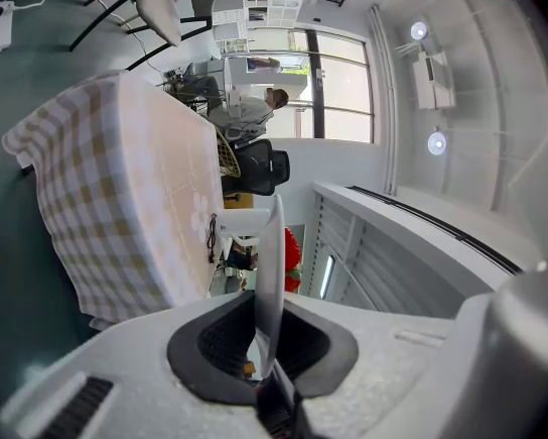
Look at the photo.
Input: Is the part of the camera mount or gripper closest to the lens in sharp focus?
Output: No, it is blurry
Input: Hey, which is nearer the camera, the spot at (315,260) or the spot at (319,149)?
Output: spot at (319,149)
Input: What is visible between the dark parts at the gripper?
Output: A thin, pale, pointed object
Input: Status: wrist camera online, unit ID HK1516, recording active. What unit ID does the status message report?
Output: HK1516
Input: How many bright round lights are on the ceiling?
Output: Two
